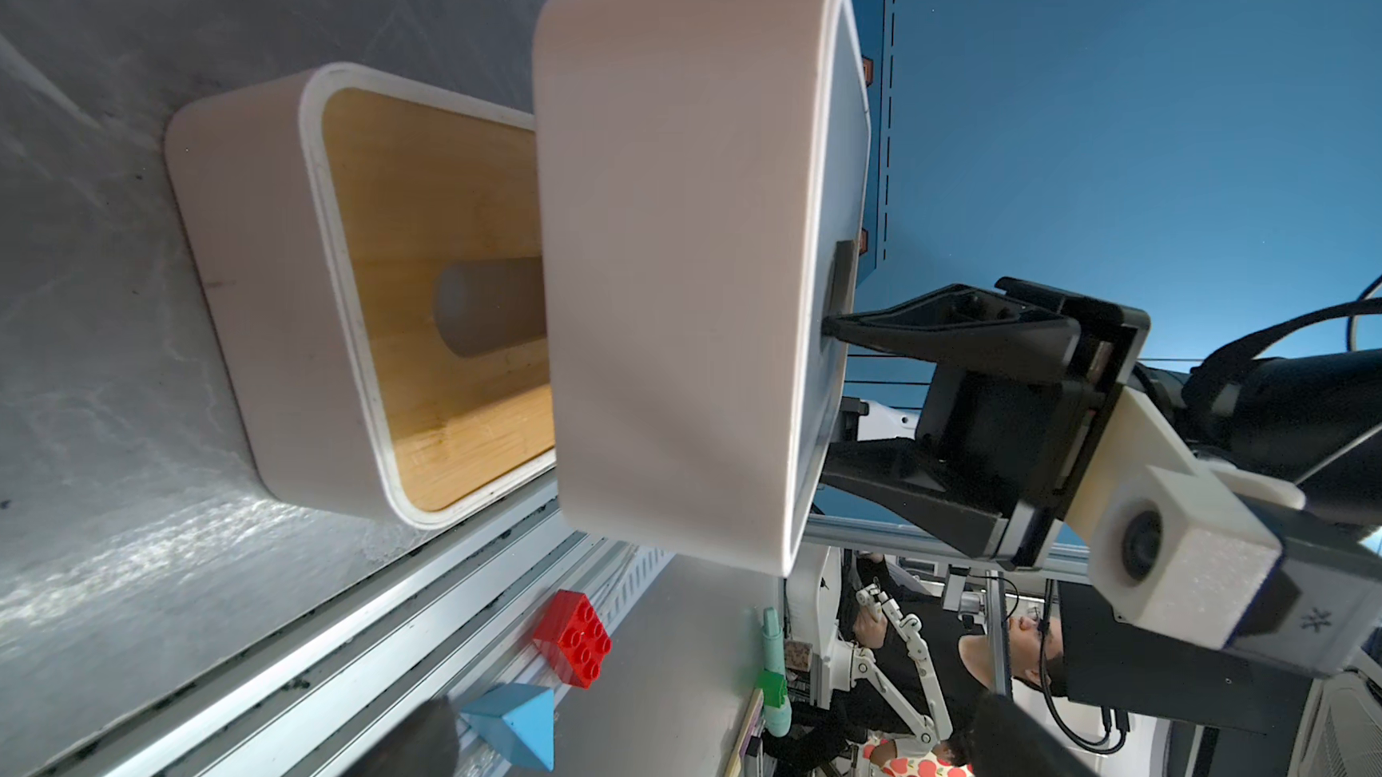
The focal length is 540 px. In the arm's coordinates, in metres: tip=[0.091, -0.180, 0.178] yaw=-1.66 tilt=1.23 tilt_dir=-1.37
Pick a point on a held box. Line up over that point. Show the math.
Held box: pixel (683, 283)
Going straight down, the gripper lands at: (154, 571)
Error right in the image: about 0.026 m
Error up in the image: about 0.074 m
Image right, in the arm's axes = (cos(yaw), sin(yaw)) = (cos(-1.66), sin(-1.66)) = (-0.089, -0.996)
Image up, in the arm's axes = (-sin(yaw), cos(yaw)) = (0.996, -0.089)
Move = error right * image right + error up * image up = 0.026 * (-0.089, -0.996) + 0.074 * (0.996, -0.089) = (0.071, -0.032) m
Goal = tip + move = (0.091, -0.180) + (0.071, -0.032) = (0.162, -0.212) m
Length of the move = sqrt(0.071^2 + (-0.032)^2) = 0.078 m
Lined up before moving (within 0.02 m)? 0.078 >= 0.02, so no
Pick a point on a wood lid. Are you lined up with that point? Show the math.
Wood lid: pixel (433, 283)
Going straight down, the gripper lands at: (154, 571)
Error right in the image: about 0.050 m
Error up in the image: about 0.076 m
Image right, in the arm's axes = (cos(yaw), sin(yaw)) = (cos(-1.66), sin(-1.66)) = (-0.089, -0.996)
Image up, in the arm's axes = (-sin(yaw), cos(yaw)) = (0.996, -0.089)
Move = error right * image right + error up * image up = 0.050 * (-0.089, -0.996) + 0.076 * (0.996, -0.089) = (0.071, -0.057) m
Goal = tip + move = (0.091, -0.180) + (0.071, -0.057) = (0.162, -0.237) m
Length of the move = sqrt(0.071^2 + (-0.057)^2) = 0.091 m
Lined up (within 0.02 m)? 0.091 >= 0.02, so no
